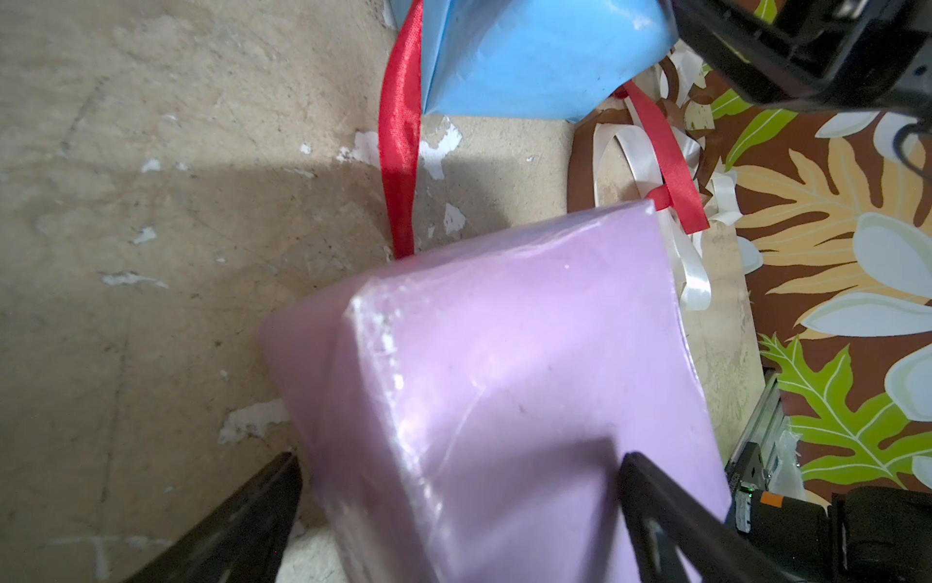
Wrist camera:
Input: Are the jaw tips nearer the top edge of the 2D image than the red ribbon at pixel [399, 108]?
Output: no
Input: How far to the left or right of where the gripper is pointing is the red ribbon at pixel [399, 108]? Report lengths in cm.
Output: left by 2.8 centimeters
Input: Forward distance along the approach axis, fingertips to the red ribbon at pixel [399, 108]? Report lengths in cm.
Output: 10.0 centimeters
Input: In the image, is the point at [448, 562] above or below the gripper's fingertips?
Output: below
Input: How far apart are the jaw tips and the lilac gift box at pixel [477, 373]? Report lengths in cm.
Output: 3.9 centimeters
